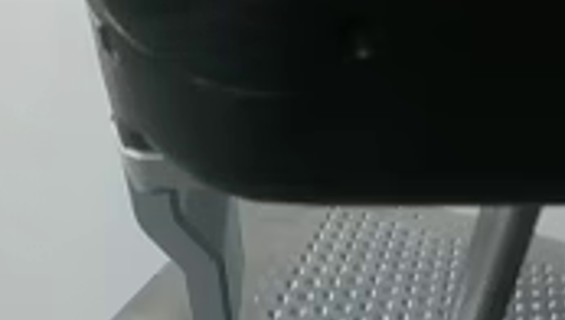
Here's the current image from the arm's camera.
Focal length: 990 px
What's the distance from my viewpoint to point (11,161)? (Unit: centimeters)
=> 126.0 cm
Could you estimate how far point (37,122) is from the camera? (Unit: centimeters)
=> 123.7 cm
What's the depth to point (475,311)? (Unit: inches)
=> 7.9 in
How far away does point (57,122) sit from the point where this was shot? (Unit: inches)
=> 48.5 in
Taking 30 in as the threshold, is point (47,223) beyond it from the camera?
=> yes
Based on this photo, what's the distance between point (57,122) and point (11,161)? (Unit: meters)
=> 0.084 m
